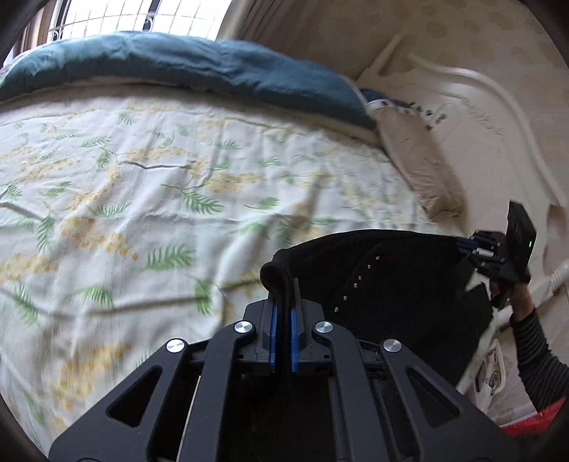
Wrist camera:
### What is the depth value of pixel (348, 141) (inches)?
about 25.4 inches

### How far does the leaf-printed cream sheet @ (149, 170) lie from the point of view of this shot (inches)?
about 9.7 inches

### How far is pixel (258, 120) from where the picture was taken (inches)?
about 18.1 inches

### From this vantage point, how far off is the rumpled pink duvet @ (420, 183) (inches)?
rumpled pink duvet not found

